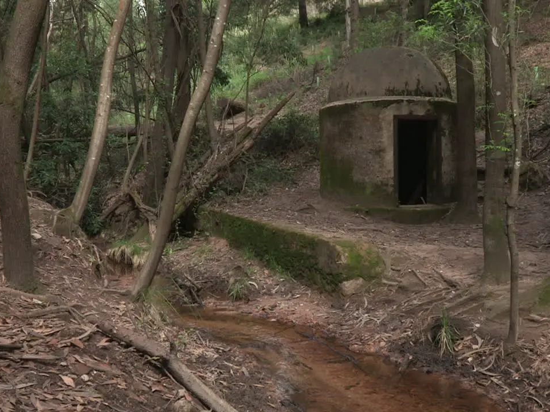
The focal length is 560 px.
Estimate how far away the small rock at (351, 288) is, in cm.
868.8
